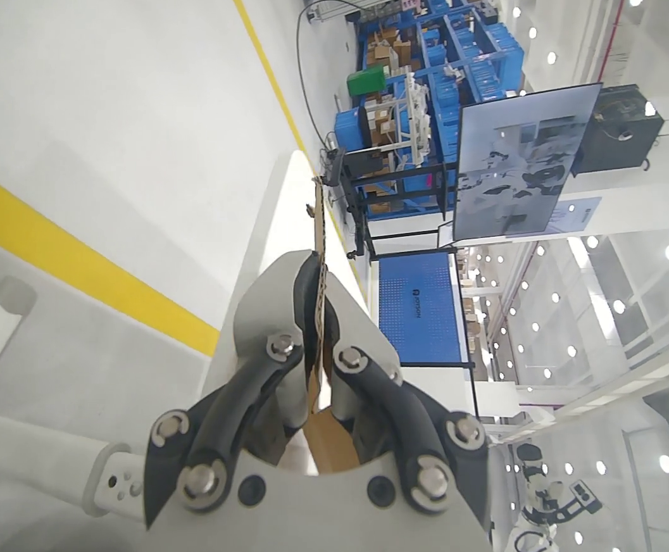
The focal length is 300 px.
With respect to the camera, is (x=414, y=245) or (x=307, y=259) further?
(x=414, y=245)

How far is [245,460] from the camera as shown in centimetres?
6.1

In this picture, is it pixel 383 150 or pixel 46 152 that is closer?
pixel 46 152

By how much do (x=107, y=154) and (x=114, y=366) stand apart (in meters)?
0.52

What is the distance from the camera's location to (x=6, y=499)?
41.3cm

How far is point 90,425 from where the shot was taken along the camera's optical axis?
60.6 centimetres

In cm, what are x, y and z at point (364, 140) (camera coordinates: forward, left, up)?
(306.9, -30.8, 136.7)

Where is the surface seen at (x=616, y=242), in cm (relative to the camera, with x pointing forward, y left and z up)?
(436.4, -410.6, 48.5)

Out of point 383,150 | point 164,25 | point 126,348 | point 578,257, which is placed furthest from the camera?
point 578,257

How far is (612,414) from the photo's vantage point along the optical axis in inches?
176.07

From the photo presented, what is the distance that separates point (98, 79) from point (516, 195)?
2745 mm

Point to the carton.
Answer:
[331,441]

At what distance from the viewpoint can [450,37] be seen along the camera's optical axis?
418.2 centimetres

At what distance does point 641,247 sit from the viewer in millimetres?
4017

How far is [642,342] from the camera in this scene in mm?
3980

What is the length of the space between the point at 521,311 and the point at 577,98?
4.89 metres

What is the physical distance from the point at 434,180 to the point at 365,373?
2810 mm

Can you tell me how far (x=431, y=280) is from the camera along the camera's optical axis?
394.2cm
